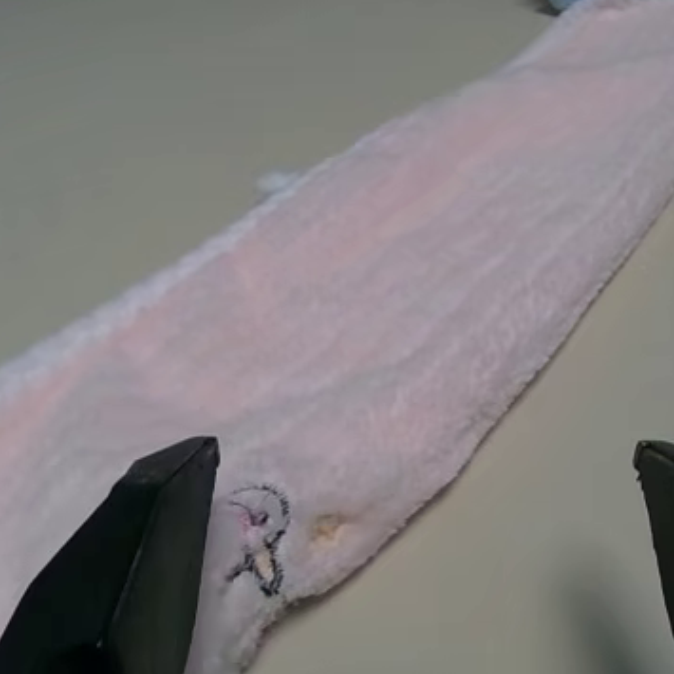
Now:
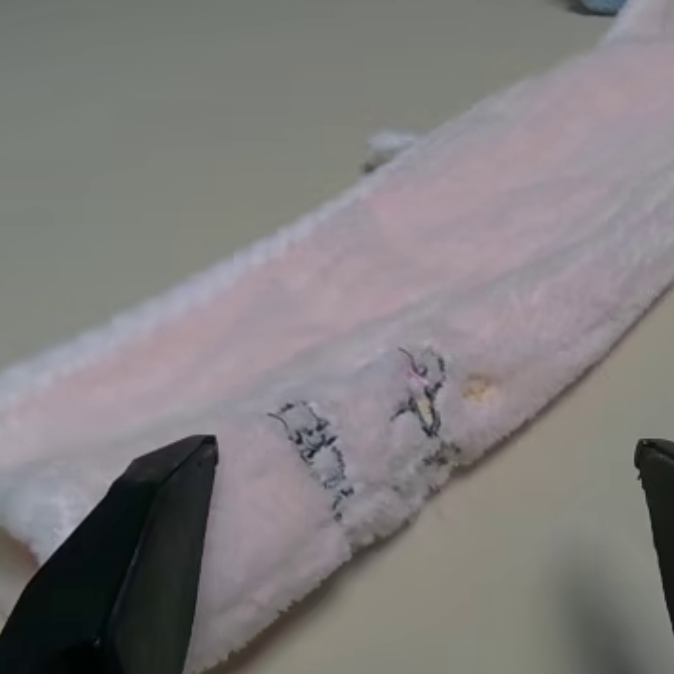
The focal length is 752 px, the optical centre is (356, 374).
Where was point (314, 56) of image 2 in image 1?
[258, 70]
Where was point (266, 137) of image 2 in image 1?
[189, 172]
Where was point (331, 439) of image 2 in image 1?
hidden
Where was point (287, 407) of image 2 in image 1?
hidden
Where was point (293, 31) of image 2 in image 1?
[242, 40]
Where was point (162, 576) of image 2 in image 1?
on the gripper
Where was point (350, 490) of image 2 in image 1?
out of view
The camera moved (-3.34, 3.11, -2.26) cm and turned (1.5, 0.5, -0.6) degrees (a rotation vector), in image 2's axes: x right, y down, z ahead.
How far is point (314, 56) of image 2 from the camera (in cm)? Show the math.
Match in image 1: (258, 70)
Lens distortion: small
With the camera's turn undone = (258, 70) rotated by (-1.5, -0.5, 0.6) degrees = (255, 91)
Disparity in x = 255 − 314 = -59 px
Pixels from centre = 255 − 356 = -101 px
Depth = (focal length × move right − pixels from centre × move ahead) ÷ disparity = (752 × (-3.34) − (-101) × (-2.26)) ÷ (-59) = (-2511.68 − 228.26) ÷ (-59) = -2739.94 ÷ (-59) = 46.4 cm
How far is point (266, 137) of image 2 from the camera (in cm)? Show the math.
Match in image 1: (189, 172)
Lens distortion: small
With the camera's turn undone = (189, 172) rotated by (-1.5, -0.5, 0.6) degrees = (185, 191)
Disparity in x = 185 − 266 = -81 px
Pixels from centre = 185 − 356 = -171 px
Depth = (focal length × move right − pixels from centre × move ahead) ÷ disparity = (752 × (-3.34) − (-171) × (-2.26)) ÷ (-81) = (-2511.68 − 386.46) ÷ (-81) = -2898.14 ÷ (-81) = 35.8 cm
